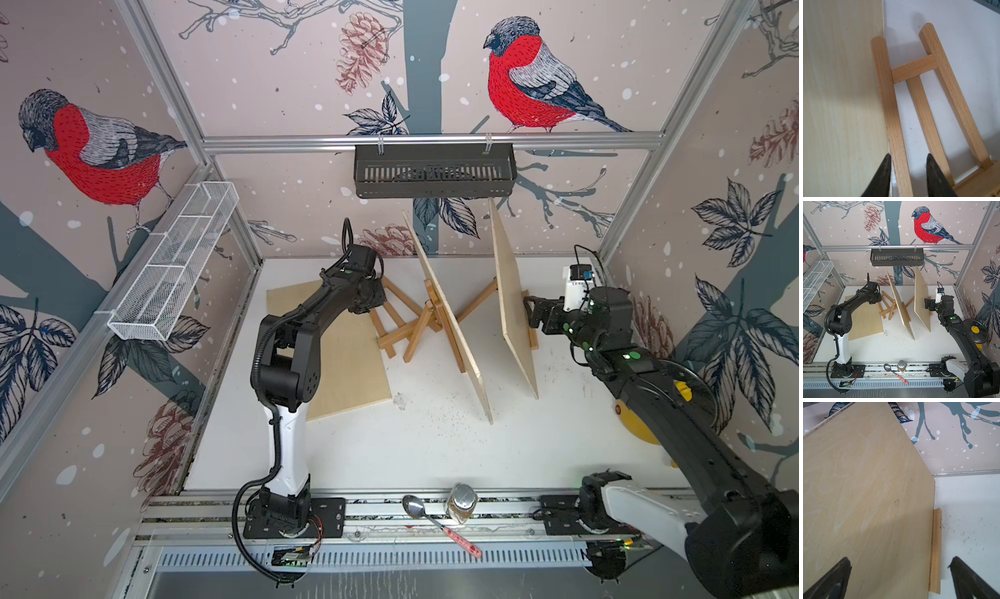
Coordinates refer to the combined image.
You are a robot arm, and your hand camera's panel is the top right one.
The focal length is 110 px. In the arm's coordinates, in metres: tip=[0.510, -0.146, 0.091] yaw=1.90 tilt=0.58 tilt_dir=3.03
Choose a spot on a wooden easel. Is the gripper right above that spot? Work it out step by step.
Wooden easel: at (923, 109)
Spot straight below the gripper: (898, 141)
Gap right in the picture ≈ 0.041 m
Gap up in the picture ≈ 0.036 m
Picture right, in the arm's axes = (cos(yaw), sin(yaw)) = (cos(1.90), sin(1.90)) = (-0.323, 0.946)
Picture up, in the arm's axes = (-sin(yaw), cos(yaw)) = (-0.946, -0.323)
Move = gap right × picture right + gap up × picture up = 0.041 × (-0.323, 0.946) + 0.036 × (-0.946, -0.323) = (-0.047, 0.027) m
Goal = tip + move = (0.510, -0.146) + (-0.047, 0.027) = (0.463, -0.119) m
Distance to move = √((-0.047)² + 0.027²) = 0.054 m
Lined up (within 0.02 m)? 0.054 ≥ 0.02, so no
